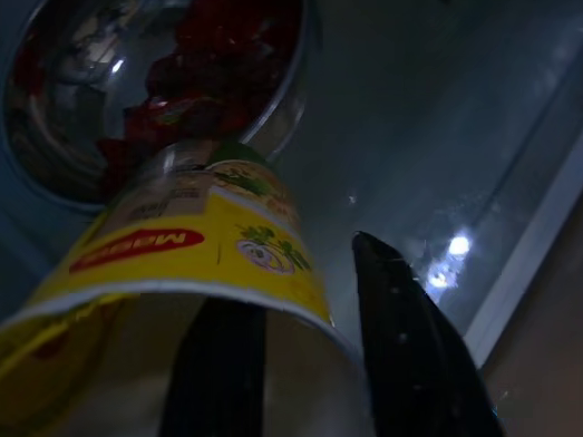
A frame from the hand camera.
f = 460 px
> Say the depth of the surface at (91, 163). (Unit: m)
0.238 meters or so.
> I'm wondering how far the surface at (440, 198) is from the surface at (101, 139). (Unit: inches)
roughly 7.1 inches
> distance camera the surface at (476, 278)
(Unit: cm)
I'd estimate 20.6 centimeters.
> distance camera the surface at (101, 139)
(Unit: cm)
The depth is 24.4 centimeters.
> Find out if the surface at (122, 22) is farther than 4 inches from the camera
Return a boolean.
true
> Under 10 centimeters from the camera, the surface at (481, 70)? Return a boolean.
false
